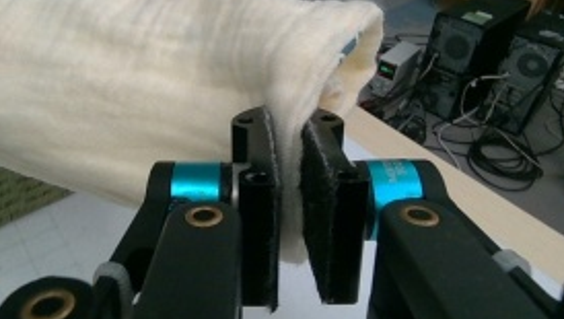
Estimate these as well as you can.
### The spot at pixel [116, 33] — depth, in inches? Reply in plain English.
The spot at pixel [116, 33] is at a depth of 5.2 in.

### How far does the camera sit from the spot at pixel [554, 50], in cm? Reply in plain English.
Looking through the camera, the spot at pixel [554, 50] is about 144.4 cm away.

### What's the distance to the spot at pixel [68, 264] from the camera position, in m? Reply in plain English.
The spot at pixel [68, 264] is at a depth of 0.295 m.

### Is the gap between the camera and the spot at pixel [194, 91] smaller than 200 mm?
yes

